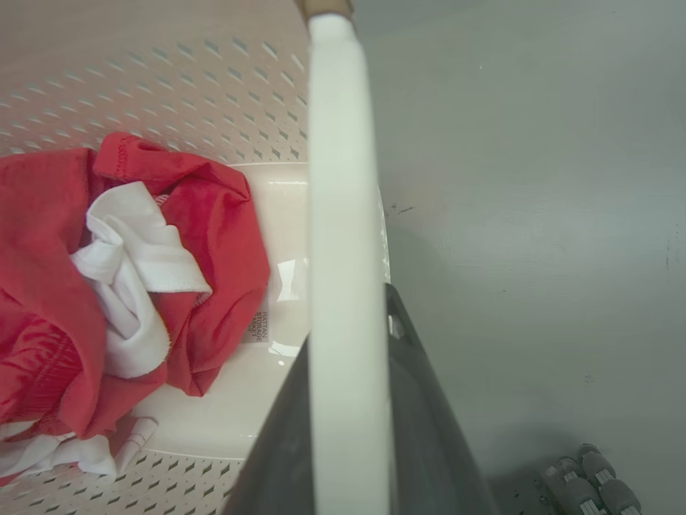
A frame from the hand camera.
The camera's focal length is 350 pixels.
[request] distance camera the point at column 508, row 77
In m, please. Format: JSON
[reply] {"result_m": 0.290}
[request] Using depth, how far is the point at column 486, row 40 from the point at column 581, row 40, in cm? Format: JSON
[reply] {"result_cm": 7.6}
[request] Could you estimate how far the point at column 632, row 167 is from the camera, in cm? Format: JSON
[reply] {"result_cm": 26.8}
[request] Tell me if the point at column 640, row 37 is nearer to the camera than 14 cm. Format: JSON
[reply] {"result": false}
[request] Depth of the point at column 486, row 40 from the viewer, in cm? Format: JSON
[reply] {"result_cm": 29.4}
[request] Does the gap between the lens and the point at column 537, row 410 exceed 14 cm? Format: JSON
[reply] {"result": true}
